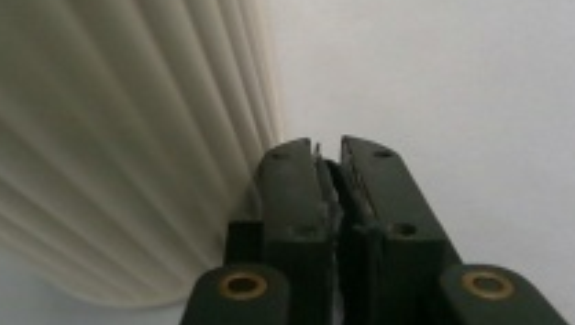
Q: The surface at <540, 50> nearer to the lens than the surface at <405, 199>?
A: no
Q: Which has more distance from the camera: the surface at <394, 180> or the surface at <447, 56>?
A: It's the surface at <447, 56>.
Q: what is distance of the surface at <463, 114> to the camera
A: The surface at <463, 114> sits about 0.123 m away.
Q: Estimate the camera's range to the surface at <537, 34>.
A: 0.128 m.
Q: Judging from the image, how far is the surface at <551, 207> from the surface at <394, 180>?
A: About 0.045 m.
